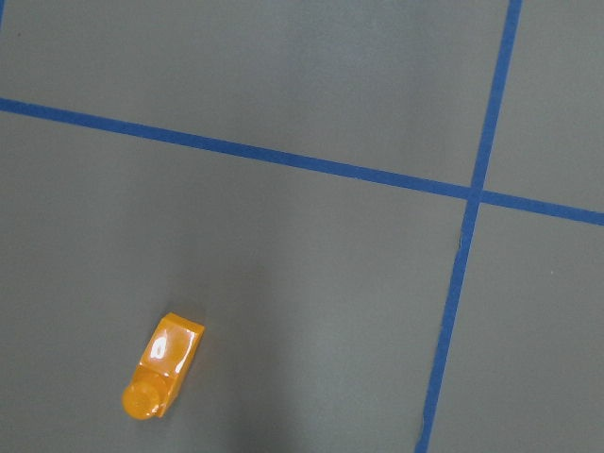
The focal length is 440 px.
point-to-point distance the surface at column 400, row 219–the surface at column 201, row 307: 17.5 cm
the surface at column 343, row 20 depth: 34.3 cm
the surface at column 421, row 377 to the surface at column 343, row 20 straight line: 29.1 cm
